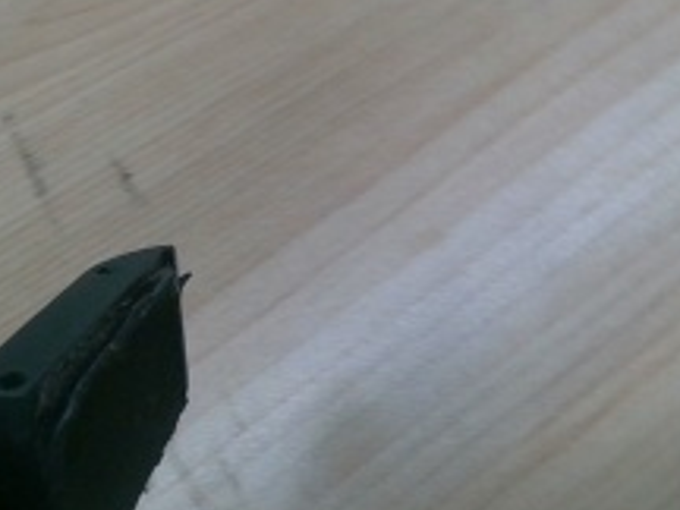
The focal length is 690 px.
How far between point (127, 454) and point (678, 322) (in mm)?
117

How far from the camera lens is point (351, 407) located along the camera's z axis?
0.152 m

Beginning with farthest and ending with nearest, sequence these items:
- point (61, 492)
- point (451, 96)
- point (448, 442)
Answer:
point (451, 96) > point (448, 442) > point (61, 492)

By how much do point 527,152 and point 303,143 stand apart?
0.056m

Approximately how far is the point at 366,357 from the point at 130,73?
0.342 ft

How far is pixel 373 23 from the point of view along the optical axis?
0.184m

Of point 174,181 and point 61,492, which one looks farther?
point 174,181

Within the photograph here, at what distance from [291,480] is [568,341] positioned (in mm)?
67

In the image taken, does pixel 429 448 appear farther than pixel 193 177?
No

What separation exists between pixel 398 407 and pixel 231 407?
0.124 ft

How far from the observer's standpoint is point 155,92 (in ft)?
0.618

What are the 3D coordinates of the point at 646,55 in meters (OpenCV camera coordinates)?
(0.077, -0.050, 0.166)

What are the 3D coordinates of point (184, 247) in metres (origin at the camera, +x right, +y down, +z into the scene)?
(-0.038, -0.002, 0.172)

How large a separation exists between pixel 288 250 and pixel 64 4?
107mm

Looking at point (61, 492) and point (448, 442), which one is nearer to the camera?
point (61, 492)

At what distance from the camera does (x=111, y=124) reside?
0.616 ft

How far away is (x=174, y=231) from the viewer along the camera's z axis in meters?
0.174

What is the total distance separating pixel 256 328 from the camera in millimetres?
162

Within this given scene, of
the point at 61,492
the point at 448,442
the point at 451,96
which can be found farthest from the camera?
the point at 451,96

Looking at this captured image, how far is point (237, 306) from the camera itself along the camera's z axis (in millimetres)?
164

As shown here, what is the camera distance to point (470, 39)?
0.177 meters

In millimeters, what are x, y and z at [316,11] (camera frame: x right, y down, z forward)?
(-6, -67, 188)

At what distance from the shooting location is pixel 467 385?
149 millimetres
